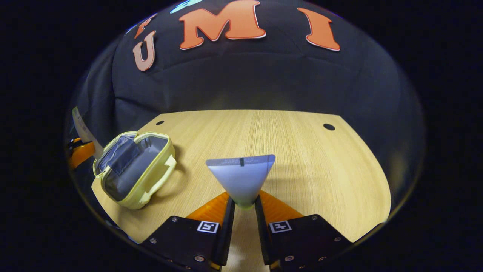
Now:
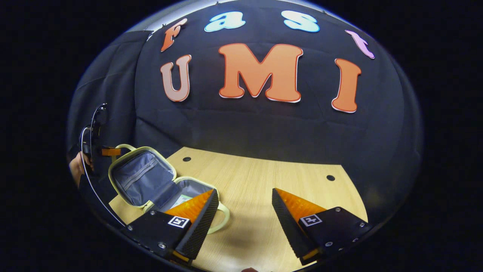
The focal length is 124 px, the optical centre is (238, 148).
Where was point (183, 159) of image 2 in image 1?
[156, 123]
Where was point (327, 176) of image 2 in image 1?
[324, 125]
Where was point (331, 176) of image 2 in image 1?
[329, 125]
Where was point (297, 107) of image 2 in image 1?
[265, 43]
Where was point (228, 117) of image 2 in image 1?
[192, 68]
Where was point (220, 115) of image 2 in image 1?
[185, 68]
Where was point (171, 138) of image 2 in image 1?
[148, 108]
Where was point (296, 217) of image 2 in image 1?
on the gripper
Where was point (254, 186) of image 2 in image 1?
[225, 136]
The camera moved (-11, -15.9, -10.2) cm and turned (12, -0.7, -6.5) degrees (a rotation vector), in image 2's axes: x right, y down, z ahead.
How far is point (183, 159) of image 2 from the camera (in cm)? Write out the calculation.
Same point in image 1: (156, 123)
Lens distortion: too large to triangulate
Estimated depth: about 73.3 cm
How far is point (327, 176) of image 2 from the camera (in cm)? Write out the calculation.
Same point in image 1: (324, 125)
Lens distortion: too large to triangulate
Estimated depth: about 54.0 cm
